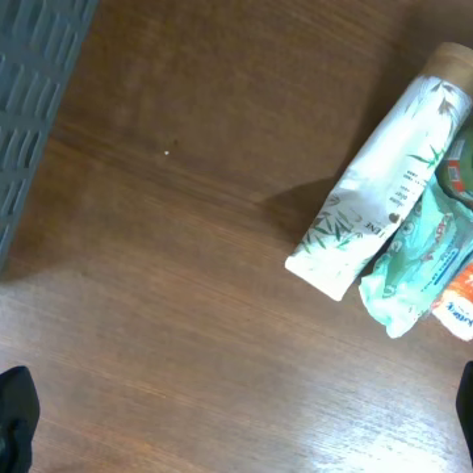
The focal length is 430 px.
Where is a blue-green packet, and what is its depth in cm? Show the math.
Location: (440, 234)
Edges: (374, 317), (461, 204)
Size in the image = sqrt((461 - 374)**2 + (317 - 204)**2) = 143 px
Real size ~ 11.9 cm
Distance = focal length * real size / size in the image = 430 * 11.9 / 143 = 35.8 cm
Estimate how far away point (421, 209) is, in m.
0.329
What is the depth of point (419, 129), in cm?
31.7
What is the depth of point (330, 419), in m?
0.396
